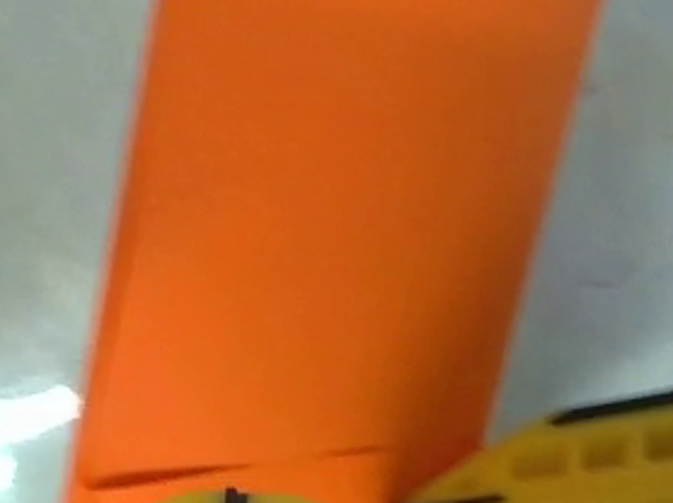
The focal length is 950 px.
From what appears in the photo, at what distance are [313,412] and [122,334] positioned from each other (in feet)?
0.147

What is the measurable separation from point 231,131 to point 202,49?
0.042 ft

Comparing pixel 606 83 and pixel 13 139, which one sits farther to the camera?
pixel 606 83

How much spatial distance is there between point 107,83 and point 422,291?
0.078 meters

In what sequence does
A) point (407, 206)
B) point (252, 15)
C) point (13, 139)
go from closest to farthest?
point (13, 139) → point (252, 15) → point (407, 206)

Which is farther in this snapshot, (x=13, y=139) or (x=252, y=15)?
(x=252, y=15)

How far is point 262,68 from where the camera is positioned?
13.1 centimetres

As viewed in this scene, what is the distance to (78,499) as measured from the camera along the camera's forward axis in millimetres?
127

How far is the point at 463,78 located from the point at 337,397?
5.8 cm

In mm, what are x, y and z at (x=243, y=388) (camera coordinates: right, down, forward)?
(-14, 21, 145)

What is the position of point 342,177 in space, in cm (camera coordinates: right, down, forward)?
(0.1, -1.2, 14.9)

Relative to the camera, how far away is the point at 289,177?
0.460 feet

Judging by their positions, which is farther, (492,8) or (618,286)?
(618,286)

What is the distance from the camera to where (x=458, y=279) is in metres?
0.180

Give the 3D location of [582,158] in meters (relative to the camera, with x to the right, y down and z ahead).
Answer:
(0.050, -0.019, 0.201)

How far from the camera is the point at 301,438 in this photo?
159 mm

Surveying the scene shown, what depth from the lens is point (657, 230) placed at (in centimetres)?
23.6

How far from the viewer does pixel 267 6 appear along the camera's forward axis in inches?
5.04

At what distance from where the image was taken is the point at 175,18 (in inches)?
4.63

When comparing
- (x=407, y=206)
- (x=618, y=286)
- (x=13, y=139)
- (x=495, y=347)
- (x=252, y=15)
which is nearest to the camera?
(x=13, y=139)

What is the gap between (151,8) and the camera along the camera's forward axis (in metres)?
0.115

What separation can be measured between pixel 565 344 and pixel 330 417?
0.244 ft

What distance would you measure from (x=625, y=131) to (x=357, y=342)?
0.287 feet
